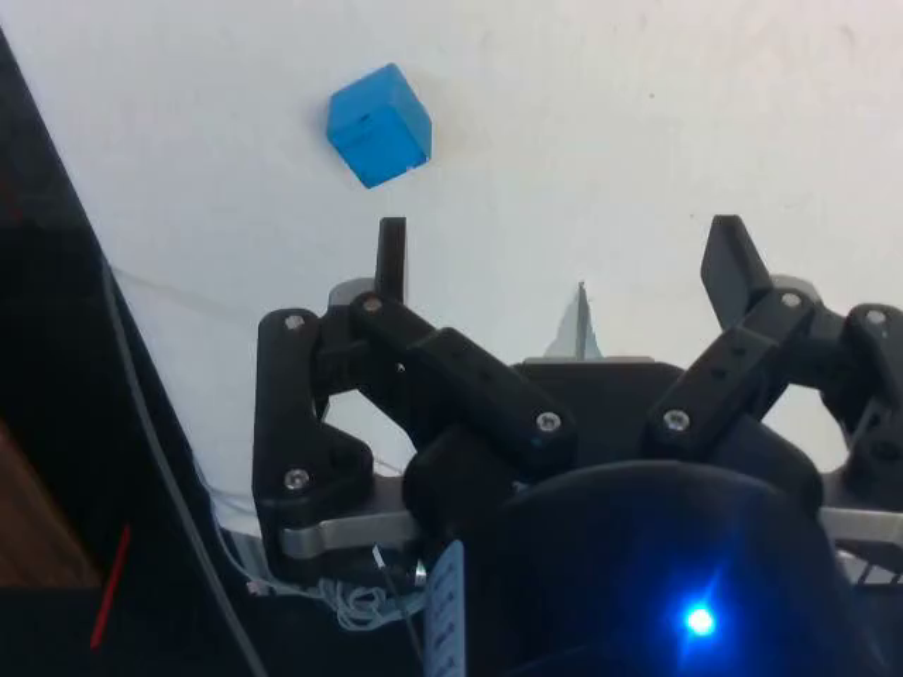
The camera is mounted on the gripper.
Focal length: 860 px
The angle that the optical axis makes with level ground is 44°.
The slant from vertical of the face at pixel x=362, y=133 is 89°.
